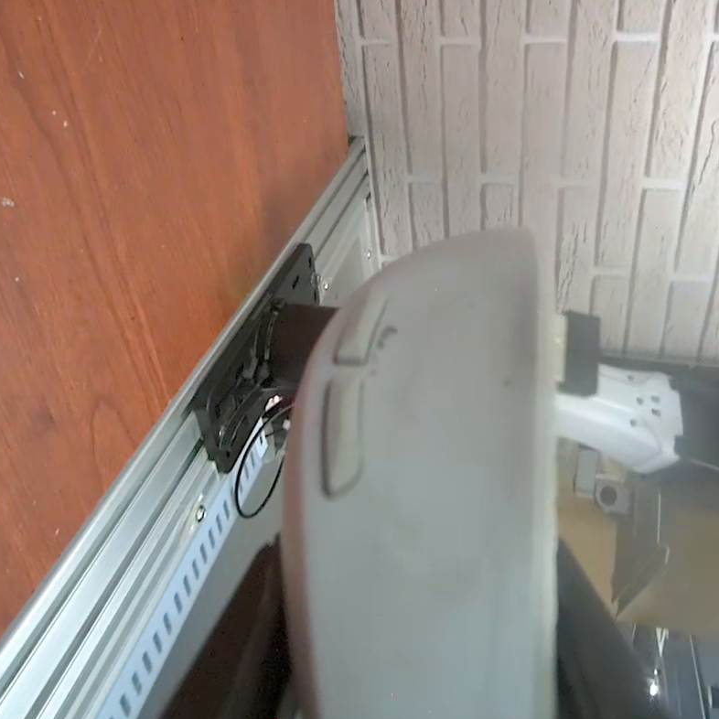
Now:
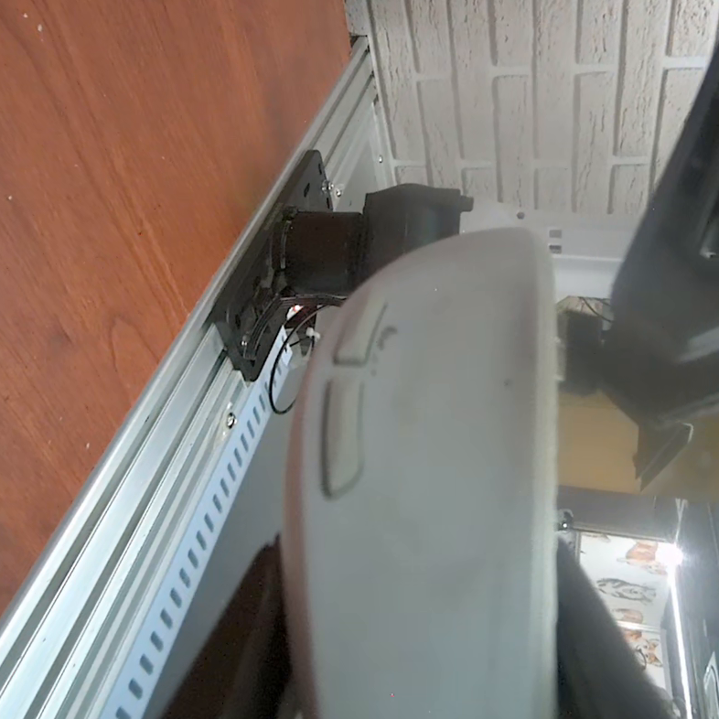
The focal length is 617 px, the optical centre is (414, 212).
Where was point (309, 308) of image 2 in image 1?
[287, 401]
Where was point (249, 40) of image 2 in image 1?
[253, 138]
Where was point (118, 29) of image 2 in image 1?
[134, 126]
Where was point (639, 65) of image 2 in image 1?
[620, 183]
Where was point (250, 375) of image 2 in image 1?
[223, 466]
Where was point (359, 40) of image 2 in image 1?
[356, 141]
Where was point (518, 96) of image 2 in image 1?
[504, 203]
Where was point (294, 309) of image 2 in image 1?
[273, 400]
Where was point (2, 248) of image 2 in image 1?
[2, 328]
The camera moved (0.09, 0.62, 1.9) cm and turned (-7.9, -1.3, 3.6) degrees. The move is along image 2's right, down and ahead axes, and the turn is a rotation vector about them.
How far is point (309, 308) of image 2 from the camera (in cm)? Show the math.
In image 1: (287, 401)
Lens distortion: small, but non-square pixels can throw off triangulation
Depth ≈ 52.4 cm
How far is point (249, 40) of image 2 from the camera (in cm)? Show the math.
In image 1: (253, 138)
Lens distortion: small, but non-square pixels can throw off triangulation
Depth ≈ 44.6 cm
